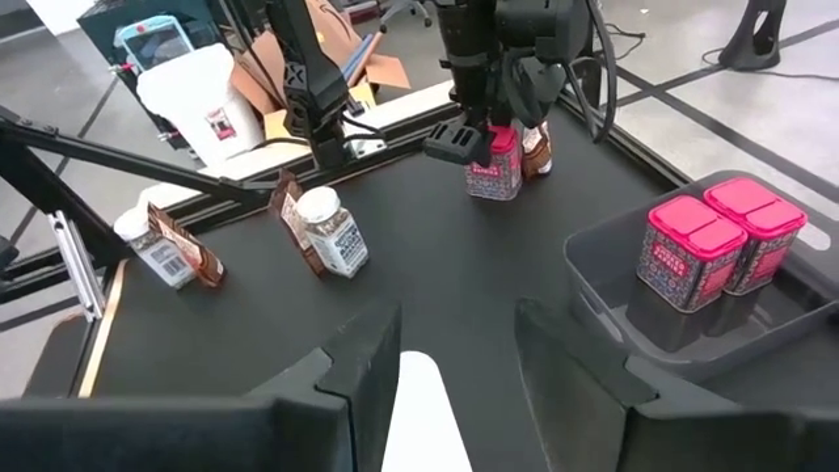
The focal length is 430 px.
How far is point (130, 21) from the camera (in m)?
2.22
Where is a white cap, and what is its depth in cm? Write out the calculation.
Position in the image: (319, 203)
Opposite edges: (299, 214), (337, 195)
Size in pixels = sqrt((337 - 299)**2 + (214 - 195)**2) = 42 px
Actual size ~ 4.4 cm
Depth = focal length * actual size / size in pixels = 430 * 4.4 / 42 = 45.0 cm
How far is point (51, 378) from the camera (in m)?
0.50
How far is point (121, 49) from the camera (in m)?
2.22
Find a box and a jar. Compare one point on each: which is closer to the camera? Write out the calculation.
Box: at (770, 218), depth ~ 34.1 cm
Jar: at (333, 234), depth ~ 46.0 cm
Comparison: 34.1 < 46.0
Closer: box
